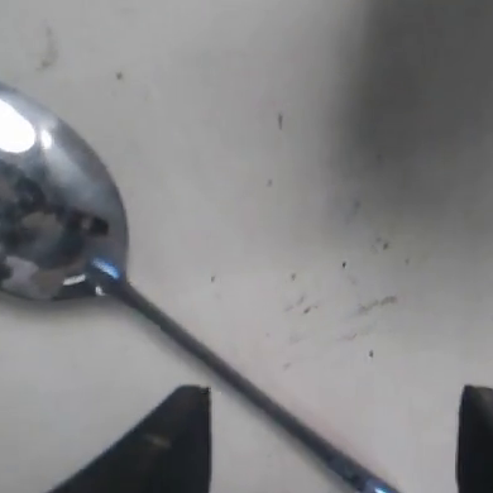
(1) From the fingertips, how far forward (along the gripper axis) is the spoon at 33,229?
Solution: 0.035 meters
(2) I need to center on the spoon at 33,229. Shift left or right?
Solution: Left
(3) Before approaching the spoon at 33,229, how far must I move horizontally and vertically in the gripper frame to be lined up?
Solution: 0.069 meters to the left; 0.030 meters up
